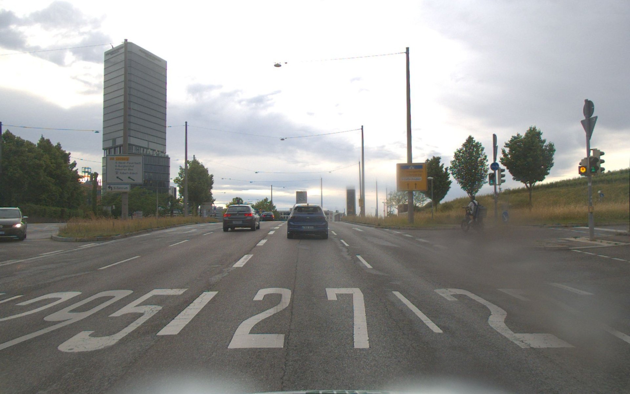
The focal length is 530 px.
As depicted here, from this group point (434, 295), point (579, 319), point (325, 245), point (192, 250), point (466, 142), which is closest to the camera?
point (579, 319)

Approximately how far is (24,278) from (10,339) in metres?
5.91

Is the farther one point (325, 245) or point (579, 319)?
point (325, 245)

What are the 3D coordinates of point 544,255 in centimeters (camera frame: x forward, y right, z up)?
(1489, 629, -165)

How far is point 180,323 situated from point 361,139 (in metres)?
60.7

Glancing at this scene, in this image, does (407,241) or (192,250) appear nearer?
(192,250)

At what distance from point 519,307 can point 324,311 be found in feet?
9.50

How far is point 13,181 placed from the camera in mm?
63036

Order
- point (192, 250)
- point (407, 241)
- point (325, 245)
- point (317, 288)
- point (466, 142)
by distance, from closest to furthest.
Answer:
point (317, 288) → point (192, 250) → point (325, 245) → point (407, 241) → point (466, 142)

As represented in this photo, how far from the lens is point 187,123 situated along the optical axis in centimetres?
6595

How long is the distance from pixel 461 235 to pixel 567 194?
61.5m

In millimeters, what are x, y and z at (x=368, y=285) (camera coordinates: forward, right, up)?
(9855, 900, -1620)

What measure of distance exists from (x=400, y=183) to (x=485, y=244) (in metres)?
17.1

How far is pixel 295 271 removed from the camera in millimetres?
11807

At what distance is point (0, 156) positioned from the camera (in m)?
63.1

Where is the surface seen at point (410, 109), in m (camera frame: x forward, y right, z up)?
(35.82, 6.10, 5.42)

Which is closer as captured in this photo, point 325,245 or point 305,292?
point 305,292

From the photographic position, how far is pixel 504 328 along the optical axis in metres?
6.46

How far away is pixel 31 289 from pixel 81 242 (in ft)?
43.5

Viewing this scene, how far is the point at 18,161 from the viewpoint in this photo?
6280 cm

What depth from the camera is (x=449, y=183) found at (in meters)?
62.8

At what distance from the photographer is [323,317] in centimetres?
709

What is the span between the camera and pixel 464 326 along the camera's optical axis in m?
6.54
